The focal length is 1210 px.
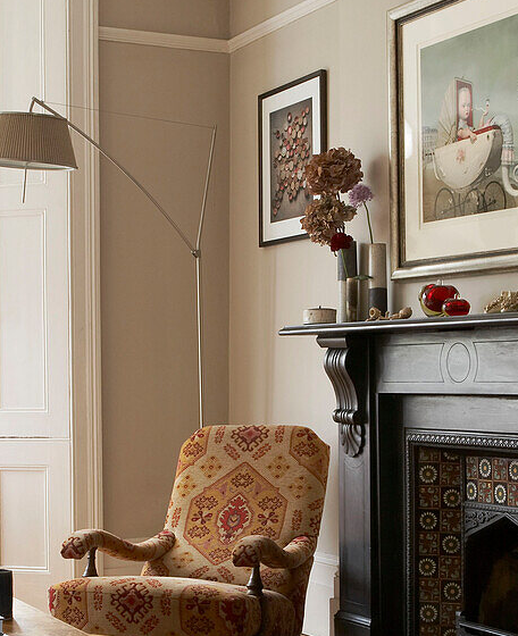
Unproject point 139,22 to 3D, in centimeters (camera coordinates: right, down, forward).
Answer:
(-58, -143, 581)

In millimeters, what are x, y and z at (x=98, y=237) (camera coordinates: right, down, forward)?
(-755, -376, 5644)

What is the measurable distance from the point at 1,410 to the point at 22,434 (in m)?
0.15

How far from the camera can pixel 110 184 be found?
5718 mm

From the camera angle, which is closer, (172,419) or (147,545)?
(147,545)

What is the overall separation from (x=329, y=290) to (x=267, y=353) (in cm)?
65

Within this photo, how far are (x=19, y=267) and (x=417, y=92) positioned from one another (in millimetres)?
2229

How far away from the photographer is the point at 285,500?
4540mm

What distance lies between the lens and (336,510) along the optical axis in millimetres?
5024

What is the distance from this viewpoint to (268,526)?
4510 millimetres

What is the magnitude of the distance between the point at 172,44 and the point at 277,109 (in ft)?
2.34

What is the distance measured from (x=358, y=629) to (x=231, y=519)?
63cm

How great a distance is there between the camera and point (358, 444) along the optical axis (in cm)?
449

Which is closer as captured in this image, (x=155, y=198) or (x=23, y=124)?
(x=23, y=124)

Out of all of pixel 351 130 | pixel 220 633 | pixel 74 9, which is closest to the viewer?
pixel 220 633

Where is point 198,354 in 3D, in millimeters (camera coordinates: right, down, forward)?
(-290, 176, 5742)

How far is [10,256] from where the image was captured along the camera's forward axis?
18.6 ft

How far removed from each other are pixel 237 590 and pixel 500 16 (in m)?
2.09

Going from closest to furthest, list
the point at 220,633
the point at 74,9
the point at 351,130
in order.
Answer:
the point at 220,633 < the point at 351,130 < the point at 74,9

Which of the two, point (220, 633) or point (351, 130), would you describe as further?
point (351, 130)

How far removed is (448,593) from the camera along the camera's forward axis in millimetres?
4312

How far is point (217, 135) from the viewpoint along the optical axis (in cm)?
596

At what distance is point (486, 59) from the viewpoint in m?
4.00
